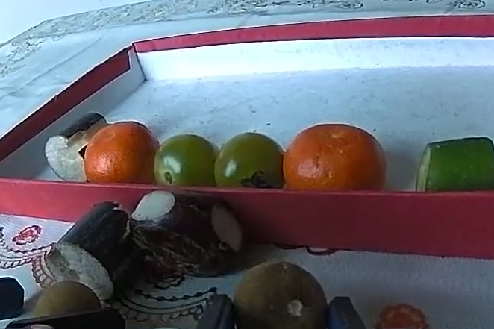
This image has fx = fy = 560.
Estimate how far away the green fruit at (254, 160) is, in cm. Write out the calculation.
Physical size ≈ 3.1 cm
Opposite edges: (216, 160), (282, 160)
Size in pixels = 282 − 216 = 66 px
Distance from the camera = focal length × physical size / size in pixels = 560 × 3.1 / 66 = 26.3 cm
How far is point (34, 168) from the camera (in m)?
0.347
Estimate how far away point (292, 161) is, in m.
0.241
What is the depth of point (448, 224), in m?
0.196
